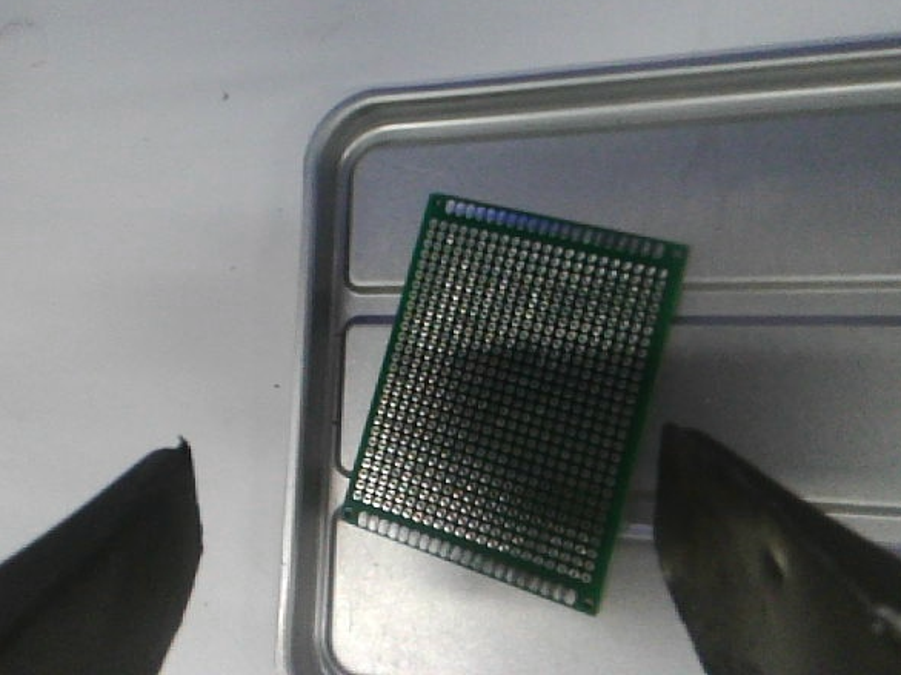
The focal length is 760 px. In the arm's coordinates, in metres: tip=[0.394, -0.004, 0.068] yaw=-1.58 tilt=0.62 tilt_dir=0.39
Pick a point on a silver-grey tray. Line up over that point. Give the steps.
Silver-grey tray: pixel (766, 160)
Spot straight below the gripper: (497, 480)
Offset right in the image ≈ 0.061 m
Offset up in the image ≈ 0.068 m
Image right, in the arm's axes = (cos(yaw), sin(yaw)) = (cos(-1.58), sin(-1.58)) = (-0.009, -1.000)
Image up, in the arm's axes = (-sin(yaw), cos(yaw)) = (1.000, -0.009)
Move = offset right × image right + offset up × image up = 0.061 × (-0.009, -1.000) + 0.068 × (1.000, -0.009) = (0.067, -0.062) m
New position = tip + move = (0.394, -0.004) + (0.067, -0.062) = (0.461, -0.066) m
Distance to move = √(0.067² + (-0.062)²) = 0.091 m
Already lined up (within 0.02 m)? 0.091 ≥ 0.02, so no
